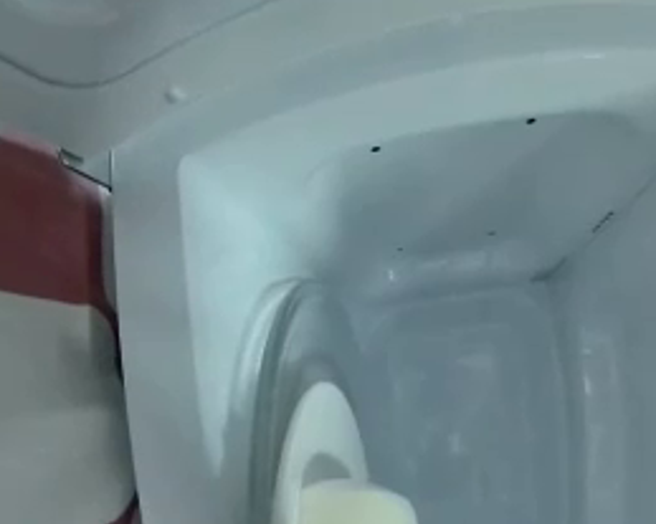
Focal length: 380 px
Depth-wise, which is further back, the spot at pixel <500, 431> or the spot at pixel <87, 469>?
spot at pixel <500, 431>

Depth-wise, which is further back, the spot at pixel <125, 125> or the spot at pixel <383, 327>?
spot at pixel <383, 327>

Depth-wise, which is further back, the spot at pixel <36, 262> or the spot at pixel <383, 183>?
spot at pixel <383, 183>

What's the spatial distance between the spot at pixel <383, 183> and the spot at pixel <87, 469>, in cm?
16.5

what is distance of the spot at pixel <163, 479> to the camera
(in cm)
8.6

Any idea how far the spot at pixel <163, 479> is from the spot at pixel <383, 327>, in cm?
26.3

Give the 3D distance separating the spot at pixel <125, 125> and the spot at pixel <36, 262>. (in cm)
5.0

